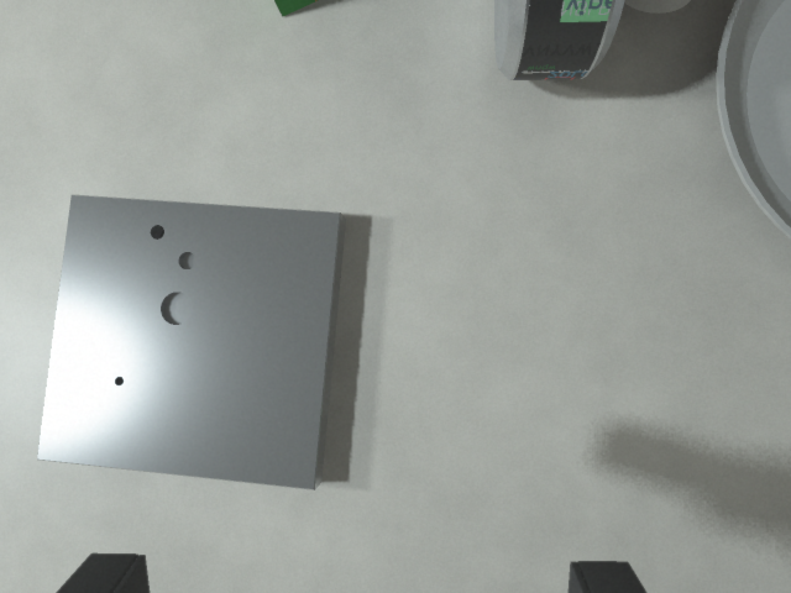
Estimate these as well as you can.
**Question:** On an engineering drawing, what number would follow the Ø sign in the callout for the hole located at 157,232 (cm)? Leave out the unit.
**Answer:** 0.6

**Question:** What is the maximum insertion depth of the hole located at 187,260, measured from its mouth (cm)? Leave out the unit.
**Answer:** 0.3

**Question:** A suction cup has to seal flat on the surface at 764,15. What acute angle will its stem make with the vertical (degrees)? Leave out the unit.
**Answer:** 26

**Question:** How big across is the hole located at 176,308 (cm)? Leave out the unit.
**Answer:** 1.4

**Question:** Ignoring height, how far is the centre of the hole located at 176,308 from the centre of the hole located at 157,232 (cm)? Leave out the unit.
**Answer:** 3.3

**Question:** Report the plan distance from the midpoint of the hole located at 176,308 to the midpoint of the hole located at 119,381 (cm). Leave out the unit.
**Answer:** 3.8

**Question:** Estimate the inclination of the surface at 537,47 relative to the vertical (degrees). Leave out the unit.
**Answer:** 14

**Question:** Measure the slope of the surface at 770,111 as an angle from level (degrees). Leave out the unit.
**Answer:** 0

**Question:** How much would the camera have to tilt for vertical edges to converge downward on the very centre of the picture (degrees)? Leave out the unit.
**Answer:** 6

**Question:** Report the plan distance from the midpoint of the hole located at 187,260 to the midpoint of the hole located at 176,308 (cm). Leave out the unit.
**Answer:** 2.0

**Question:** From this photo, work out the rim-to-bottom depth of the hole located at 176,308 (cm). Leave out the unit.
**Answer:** 0.3

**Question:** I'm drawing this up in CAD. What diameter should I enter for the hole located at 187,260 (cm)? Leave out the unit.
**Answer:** 0.7

